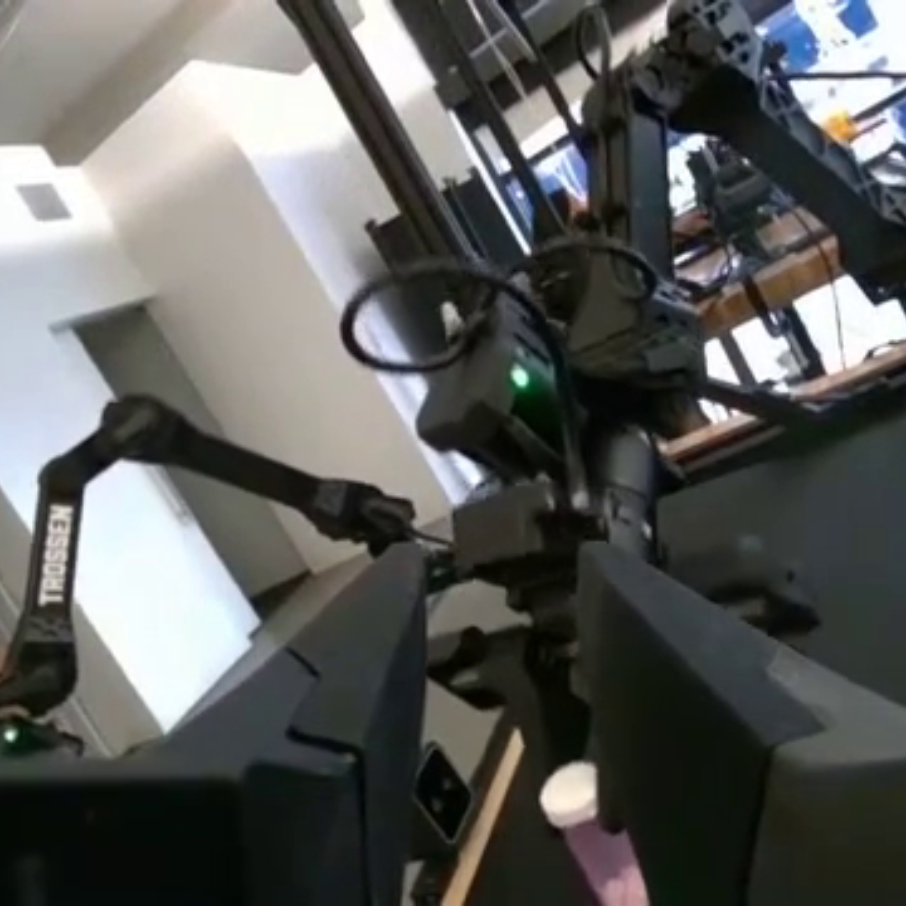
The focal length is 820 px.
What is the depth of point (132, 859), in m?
0.036
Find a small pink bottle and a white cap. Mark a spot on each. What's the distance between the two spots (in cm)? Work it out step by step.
Small pink bottle: pixel (600, 846), depth ~ 32.7 cm
White cap: pixel (572, 783), depth ~ 33.2 cm
Offset in the image plane ~ 2.6 cm
Depth offset = 33.2 - 32.7 = 0.5 cm
Total distance = sqrt(offset in the image plane**2 + depth offset**2) = sqrt(2.6**2 + 0.5**2) = 2.6 cm
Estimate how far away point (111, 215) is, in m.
4.588
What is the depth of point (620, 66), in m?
0.501
